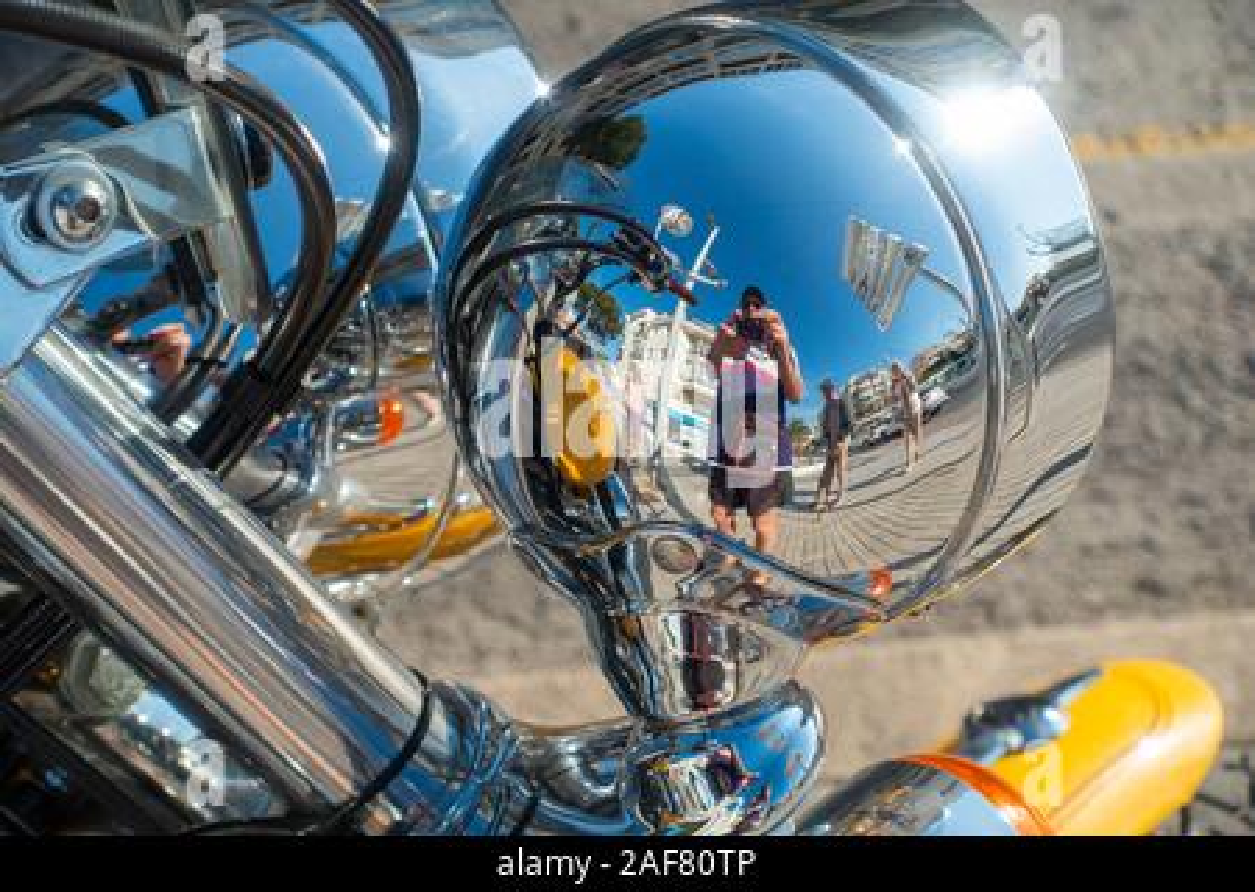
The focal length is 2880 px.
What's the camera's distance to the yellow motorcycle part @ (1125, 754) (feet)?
About 4.4 feet
